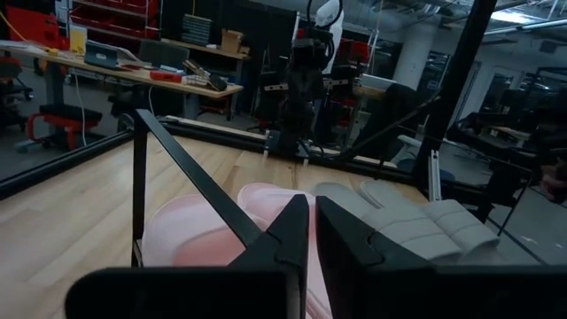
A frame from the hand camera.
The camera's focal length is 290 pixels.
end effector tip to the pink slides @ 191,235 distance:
6.3 inches.
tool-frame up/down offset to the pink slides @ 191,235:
Down by 3.3 inches.
